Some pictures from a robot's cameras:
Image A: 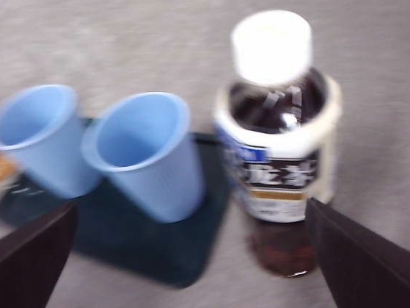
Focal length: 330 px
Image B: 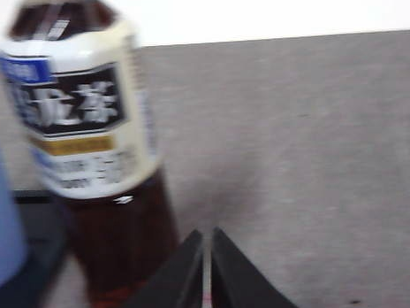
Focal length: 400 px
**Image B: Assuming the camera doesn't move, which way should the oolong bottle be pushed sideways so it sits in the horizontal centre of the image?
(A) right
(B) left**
A

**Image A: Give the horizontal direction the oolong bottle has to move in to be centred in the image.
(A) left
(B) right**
A

